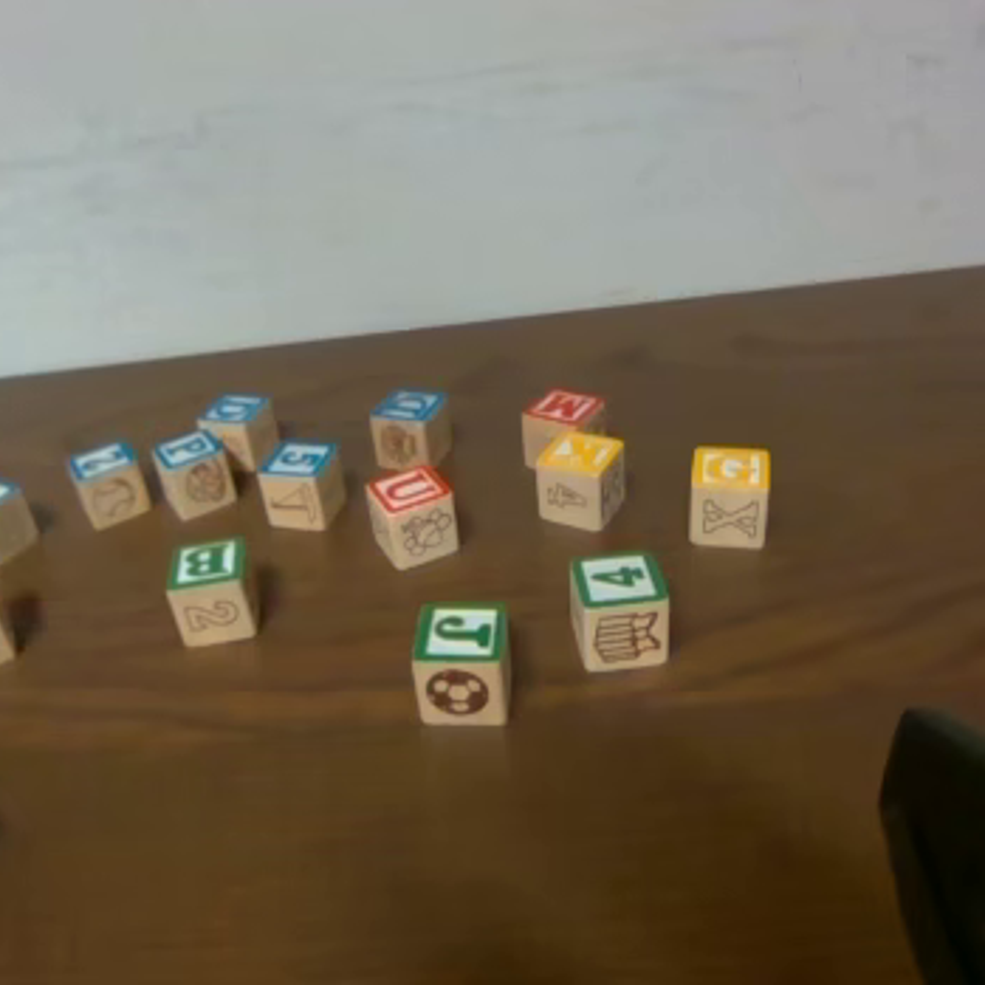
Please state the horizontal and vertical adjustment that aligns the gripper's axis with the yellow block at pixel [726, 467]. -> It's 13.3 cm right and 8.3 cm down.
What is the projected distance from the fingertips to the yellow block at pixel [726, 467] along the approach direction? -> Approximately 27.3 cm.
